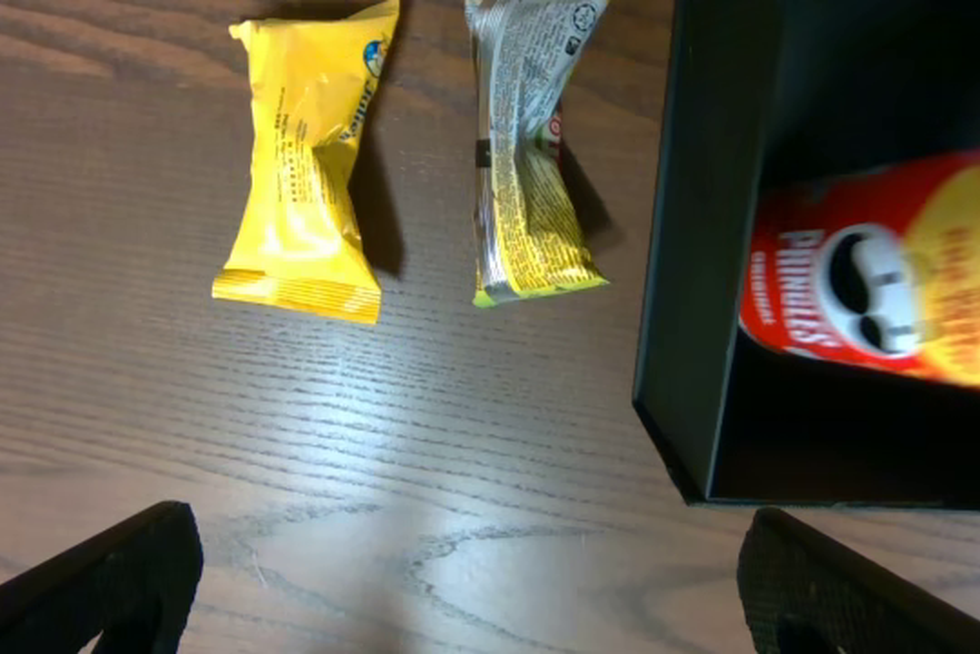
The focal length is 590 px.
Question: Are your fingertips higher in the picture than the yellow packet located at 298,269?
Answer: no

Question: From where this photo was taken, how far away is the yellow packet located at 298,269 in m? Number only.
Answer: 0.220

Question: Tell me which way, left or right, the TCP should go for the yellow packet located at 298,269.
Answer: left

